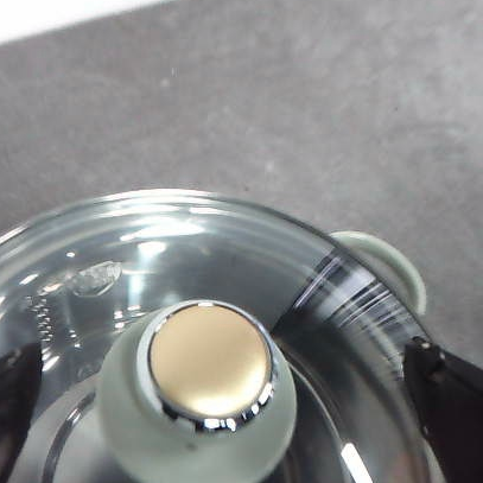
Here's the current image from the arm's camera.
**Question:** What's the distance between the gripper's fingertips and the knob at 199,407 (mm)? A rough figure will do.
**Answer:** Right now, the knob at 199,407 is 47 mm from the gripper tips.

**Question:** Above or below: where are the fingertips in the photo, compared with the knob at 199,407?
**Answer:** In the photo, the fingertips are above the knob at 199,407.

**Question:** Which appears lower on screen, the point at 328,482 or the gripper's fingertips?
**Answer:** In the picture, the point at 328,482 appears lower than the gripper's fingertips.

